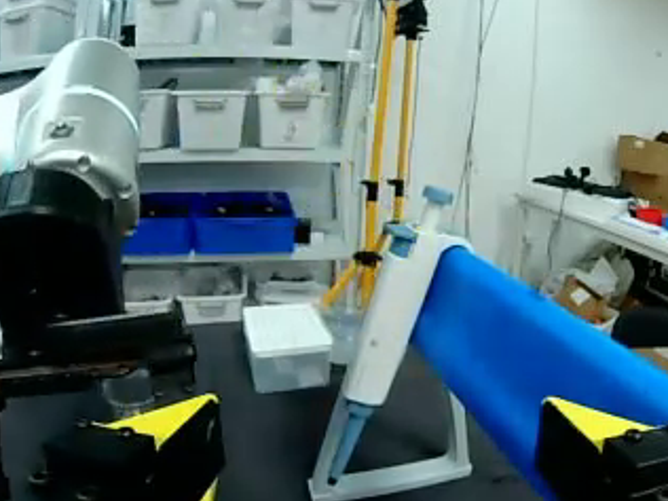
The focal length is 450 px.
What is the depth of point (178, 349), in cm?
19.1
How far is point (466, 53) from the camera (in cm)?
241.3
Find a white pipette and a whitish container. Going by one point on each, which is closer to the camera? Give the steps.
White pipette: pixel (385, 320), depth ≈ 26.5 cm
Whitish container: pixel (286, 347), depth ≈ 53.2 cm
Depths: 26.5 < 53.2
Closer to the camera: white pipette
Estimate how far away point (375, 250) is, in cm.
188.0
